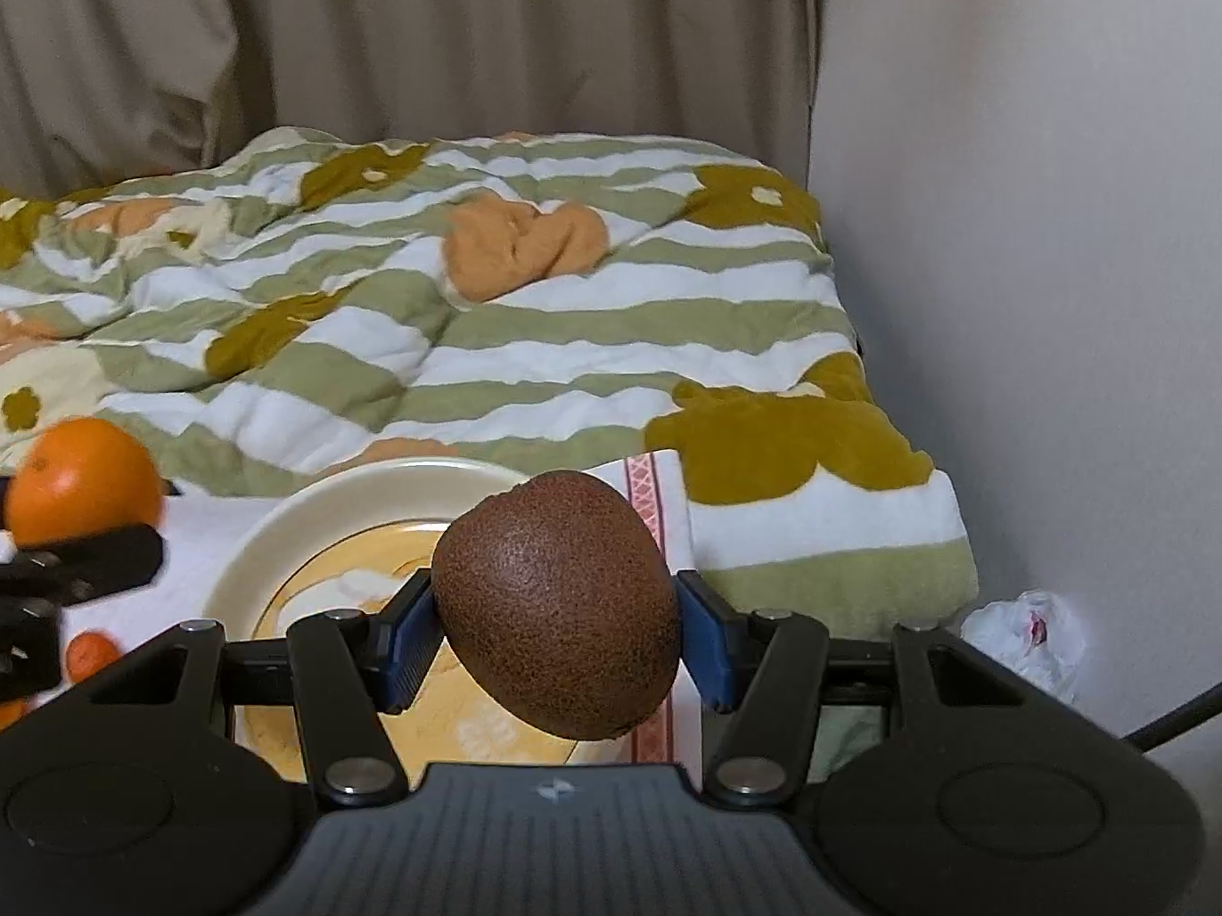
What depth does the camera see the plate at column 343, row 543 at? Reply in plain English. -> Measured from the camera, the plate at column 343, row 543 is 33 centimetres away.
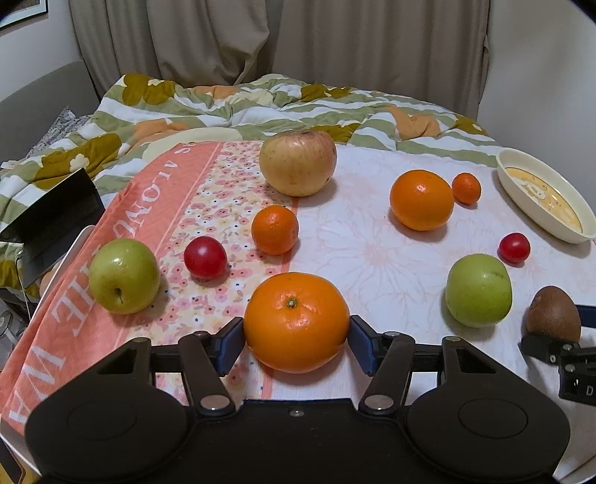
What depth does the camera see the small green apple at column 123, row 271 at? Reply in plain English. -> Measured from the camera, the small green apple at column 123, row 271 is 16 centimetres away.
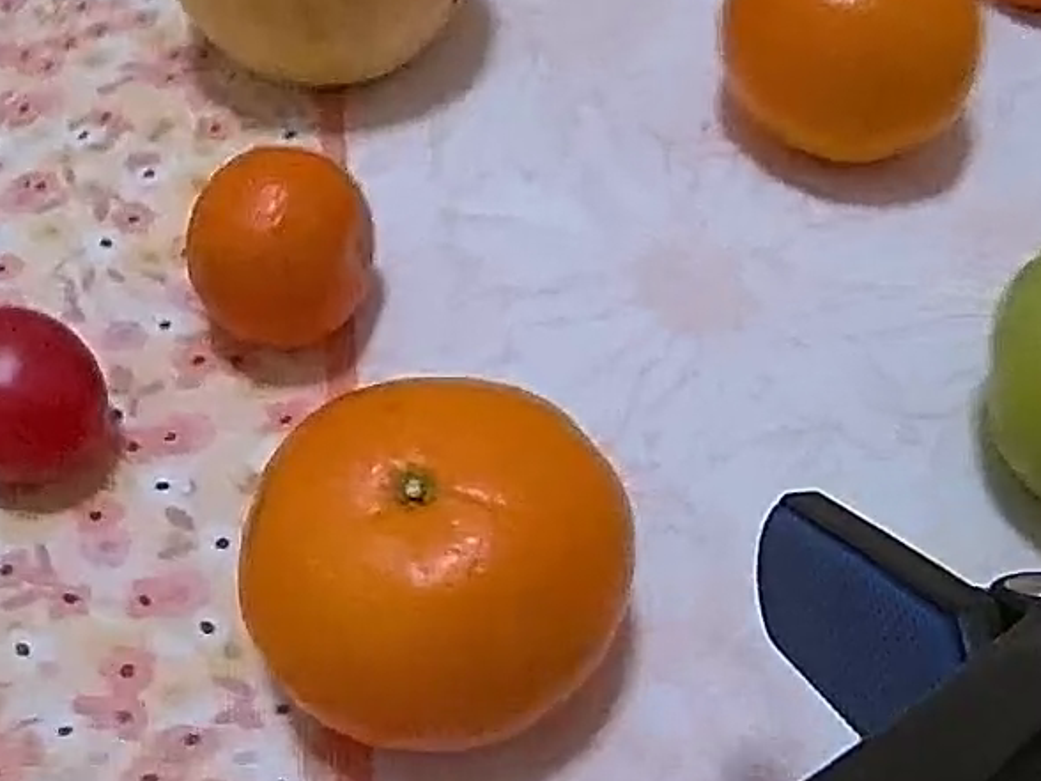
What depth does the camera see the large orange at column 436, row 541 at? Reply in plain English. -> Measured from the camera, the large orange at column 436, row 541 is 18 centimetres away.
